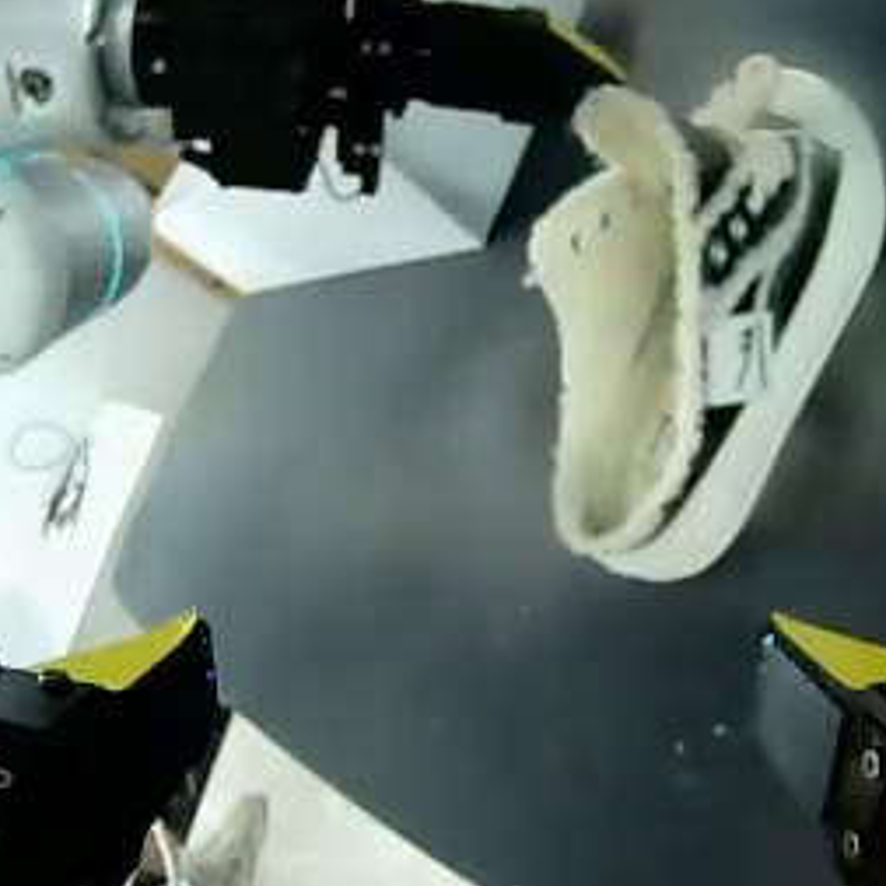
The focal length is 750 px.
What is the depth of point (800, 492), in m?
0.287
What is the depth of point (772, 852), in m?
0.217
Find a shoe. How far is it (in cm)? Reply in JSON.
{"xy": [218, 870], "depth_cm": 135.1}
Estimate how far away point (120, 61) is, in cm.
23.6
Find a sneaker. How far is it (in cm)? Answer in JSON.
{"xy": [702, 274], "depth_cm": 26.5}
